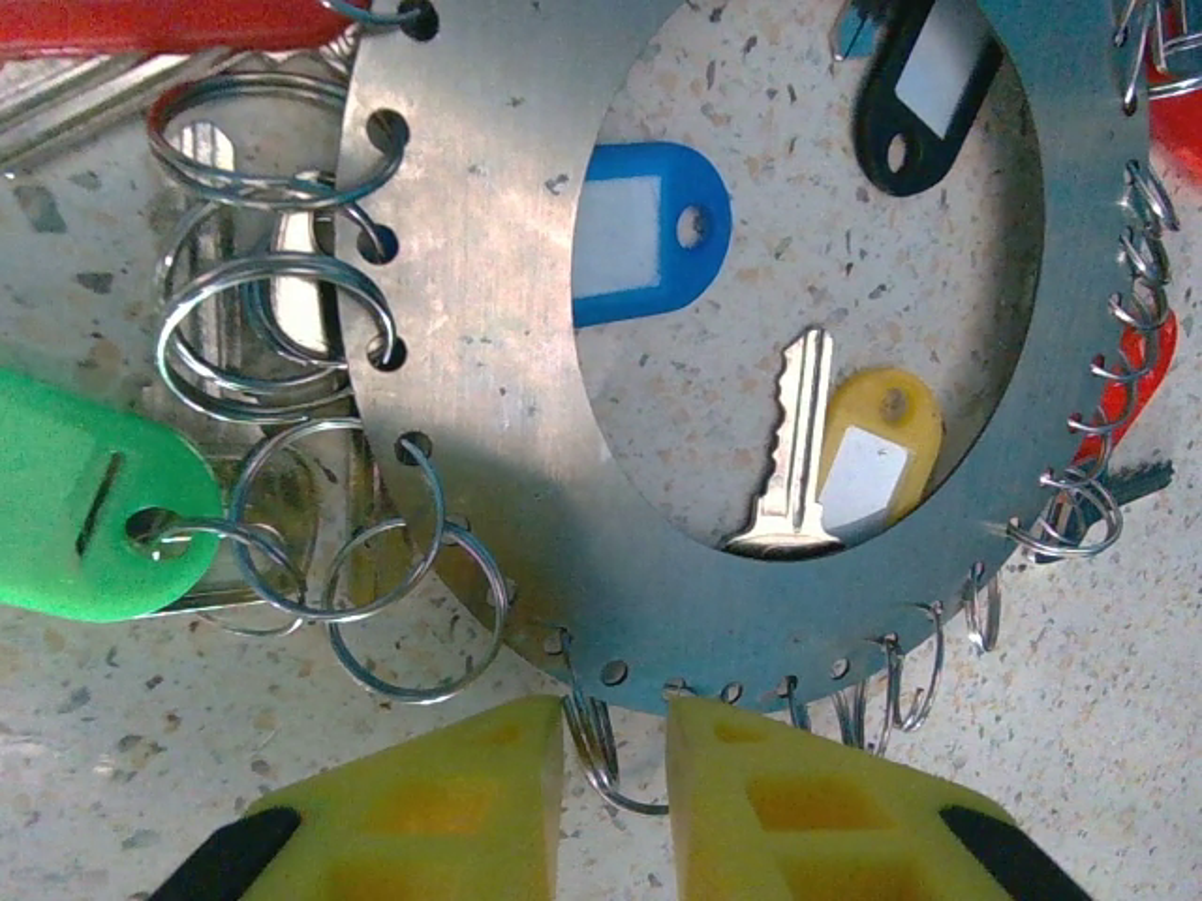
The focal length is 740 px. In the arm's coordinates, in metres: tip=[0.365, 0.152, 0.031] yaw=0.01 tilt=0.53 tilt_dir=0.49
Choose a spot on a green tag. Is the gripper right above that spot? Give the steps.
Green tag: at (85, 464)
Going straight down, the gripper lands at: (565, 678)
Offset right in the picture ~ -0.053 m
Offset up in the picture ~ 0.039 m
Picture right, in the arm's axes = (cos(yaw), sin(yaw)) = (cos(0.01), sin(0.01)) = (1.000, 0.010)
Picture up, in the arm's axes = (-sin(yaw), cos(yaw)) = (-0.010, 1.000)
Move = offset right * picture right + offset up * picture up = -0.053 * (1.000, 0.010) + 0.039 * (-0.010, 1.000) = (-0.053, 0.038) m
Goal = tip + move = (0.365, 0.152) + (-0.053, 0.038) = (0.312, 0.190) m
Length of the move = sqrt((-0.053)**2 + 0.038**2) = 0.065 m
Lined up (within 0.02 m)? 0.065 >= 0.02, so no
